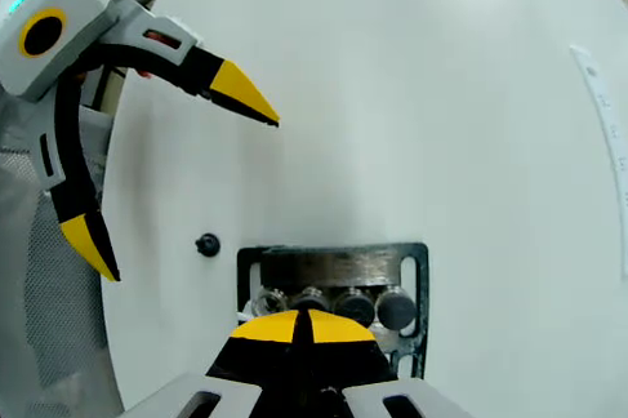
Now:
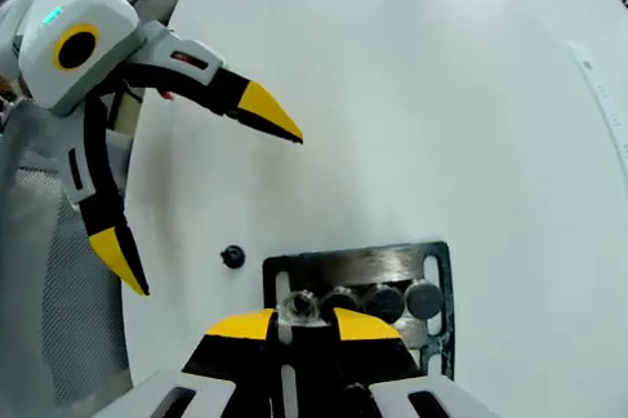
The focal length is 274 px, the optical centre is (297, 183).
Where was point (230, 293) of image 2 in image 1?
[205, 281]
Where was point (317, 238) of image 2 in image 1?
[294, 230]
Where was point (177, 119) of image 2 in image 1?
[157, 98]
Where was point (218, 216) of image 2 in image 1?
[194, 202]
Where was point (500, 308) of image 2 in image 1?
[477, 314]
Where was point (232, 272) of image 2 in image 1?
[207, 261]
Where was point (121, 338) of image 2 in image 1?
[100, 321]
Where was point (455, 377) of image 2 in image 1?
[425, 378]
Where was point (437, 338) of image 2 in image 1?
[409, 340]
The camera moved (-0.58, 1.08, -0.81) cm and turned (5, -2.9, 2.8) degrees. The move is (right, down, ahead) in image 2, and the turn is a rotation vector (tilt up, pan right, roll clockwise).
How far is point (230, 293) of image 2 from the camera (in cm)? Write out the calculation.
Same point in image 1: (205, 281)
Lens distortion: too large to triangulate
Estimated depth ≈ 20.5 cm
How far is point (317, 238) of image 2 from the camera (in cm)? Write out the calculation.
Same point in image 1: (294, 230)
Lens distortion: small
With the camera's turn undone = (294, 230) rotated by (-5, 2.9, -2.8) degrees = (311, 255)
Shift in y = 255 − 238 = 17 px
Pixels from centre = 255 − 183 = 72 px
Depth = (focal length × move down − pixels from centre × move ahead) / shift = (274 × 1.08 − 72 × (-0.81)) / 17 = (295.92 − (-58.32)) / 17 = 354.24 / 17 = 20.8 cm
